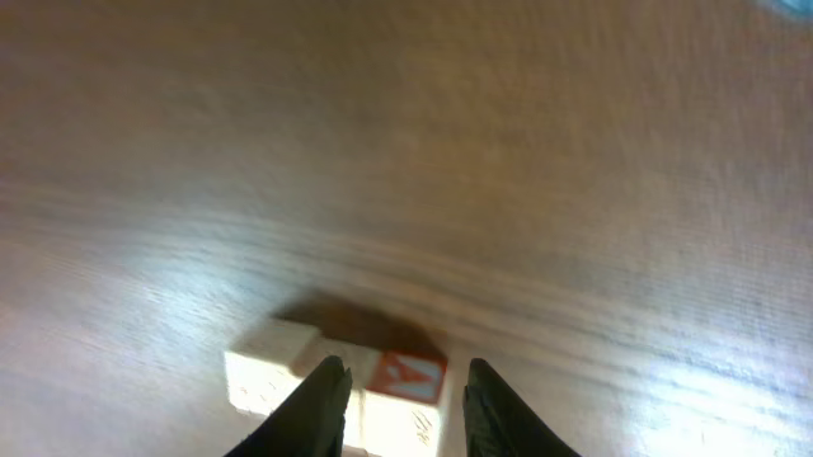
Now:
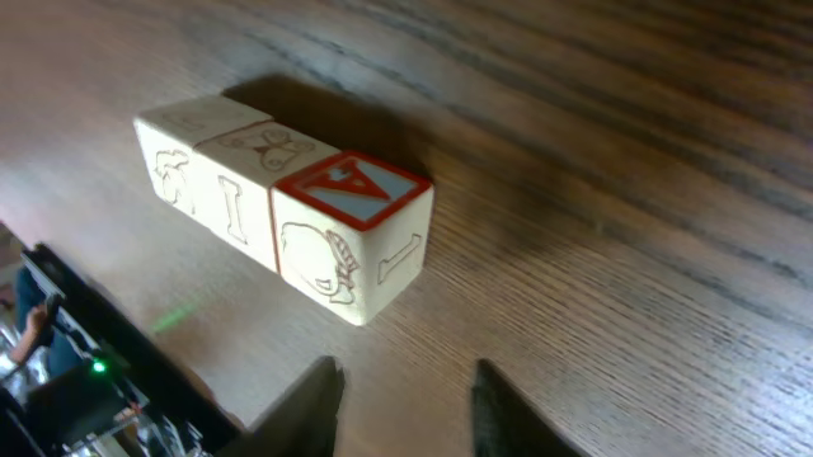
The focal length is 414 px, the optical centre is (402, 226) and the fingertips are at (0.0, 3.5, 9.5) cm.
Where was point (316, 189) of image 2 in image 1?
[394, 383]
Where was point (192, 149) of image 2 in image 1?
[287, 368]
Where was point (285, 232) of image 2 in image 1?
[377, 420]
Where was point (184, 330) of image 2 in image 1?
out of view
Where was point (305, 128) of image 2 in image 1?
[345, 335]
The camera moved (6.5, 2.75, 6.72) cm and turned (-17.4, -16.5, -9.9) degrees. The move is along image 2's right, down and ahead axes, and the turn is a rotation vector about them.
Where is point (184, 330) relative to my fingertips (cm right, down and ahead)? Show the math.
Same point in image 1: out of view, so can't triangulate
Depth by eye ≈ 29.5 cm
Right of the camera ≈ -15.7 cm
Down from the camera ≈ 7.5 cm
Offset = (right, down, depth) − fingertips = (-15.7, 7.5, 29.5) − (0.0, 3.5, 9.5) = (-15.7, 4.0, 20.0) cm
If I closed now, would that point be between the fingertips? no
